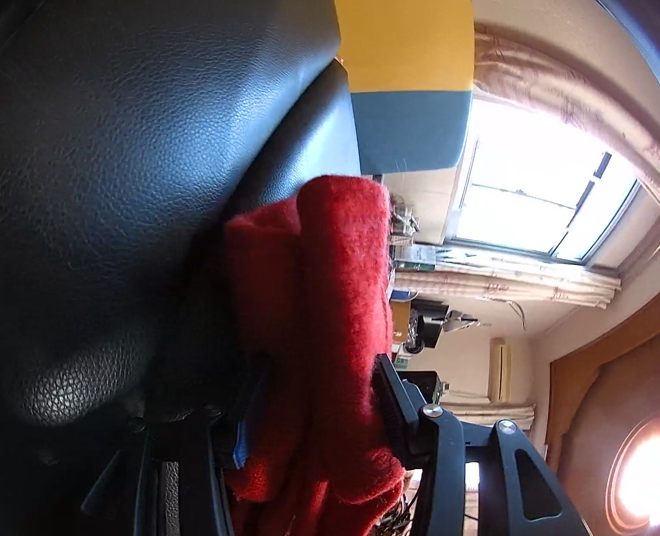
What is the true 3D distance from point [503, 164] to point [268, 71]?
1517 mm
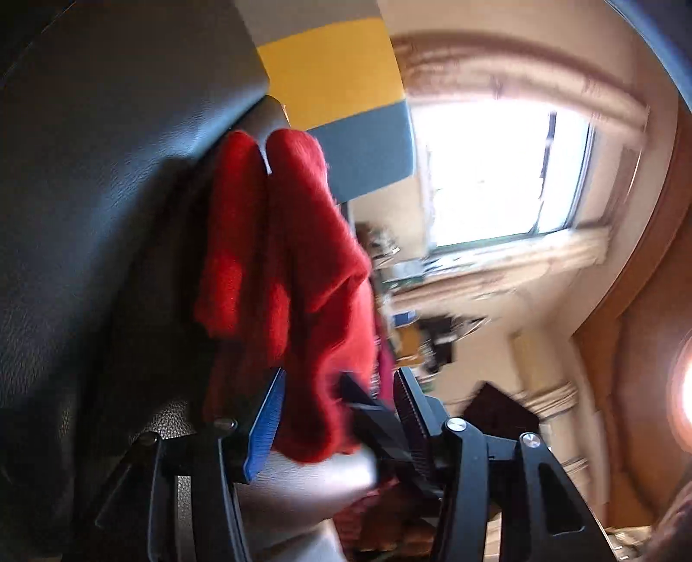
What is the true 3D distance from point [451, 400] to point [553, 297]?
1833 mm
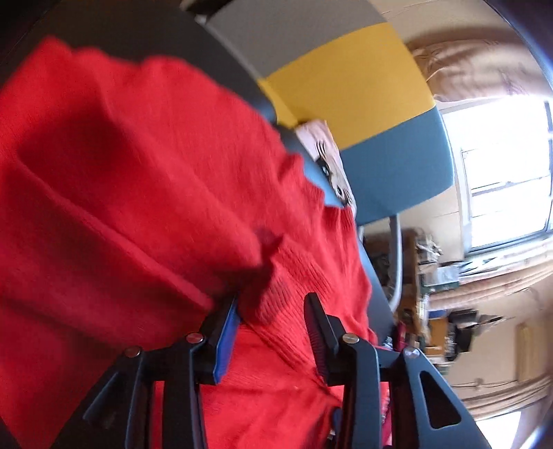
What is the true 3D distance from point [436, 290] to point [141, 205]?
1551 mm
